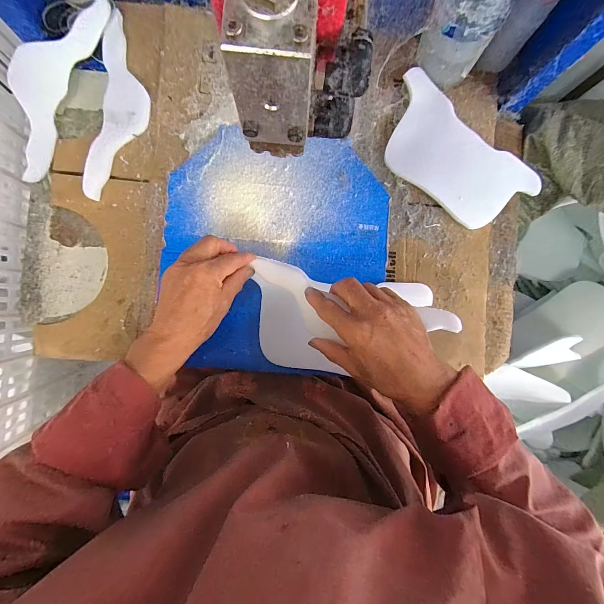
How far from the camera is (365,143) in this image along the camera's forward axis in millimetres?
443

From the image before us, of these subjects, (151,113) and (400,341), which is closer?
(400,341)

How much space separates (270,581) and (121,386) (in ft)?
0.653

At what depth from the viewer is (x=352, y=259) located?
1.412ft

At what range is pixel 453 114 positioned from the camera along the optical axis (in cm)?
44.4

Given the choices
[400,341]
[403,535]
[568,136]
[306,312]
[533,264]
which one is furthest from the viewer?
[533,264]

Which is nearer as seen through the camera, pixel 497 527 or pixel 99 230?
pixel 497 527

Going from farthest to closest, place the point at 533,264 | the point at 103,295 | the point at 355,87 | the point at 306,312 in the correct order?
the point at 533,264 > the point at 103,295 > the point at 306,312 > the point at 355,87

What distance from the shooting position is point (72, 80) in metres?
0.420

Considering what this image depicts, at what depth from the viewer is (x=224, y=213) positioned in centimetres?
42.2

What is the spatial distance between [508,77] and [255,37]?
512 millimetres

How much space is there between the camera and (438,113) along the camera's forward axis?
1.454ft

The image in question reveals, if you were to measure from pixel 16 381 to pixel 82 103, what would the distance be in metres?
0.417

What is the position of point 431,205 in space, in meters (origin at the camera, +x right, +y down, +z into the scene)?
(0.182, -0.136, 0.444)

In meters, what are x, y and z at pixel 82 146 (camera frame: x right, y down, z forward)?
(-0.295, -0.209, 0.426)

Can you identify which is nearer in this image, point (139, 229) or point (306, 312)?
point (306, 312)

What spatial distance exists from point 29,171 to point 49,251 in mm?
103

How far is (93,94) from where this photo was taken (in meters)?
0.437

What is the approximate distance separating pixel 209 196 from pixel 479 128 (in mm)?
394

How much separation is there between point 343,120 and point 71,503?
350mm

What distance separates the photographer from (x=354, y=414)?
42.7 cm

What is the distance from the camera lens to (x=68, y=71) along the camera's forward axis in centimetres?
41.4

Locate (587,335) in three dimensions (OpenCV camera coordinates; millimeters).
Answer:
(514, 61, 570)
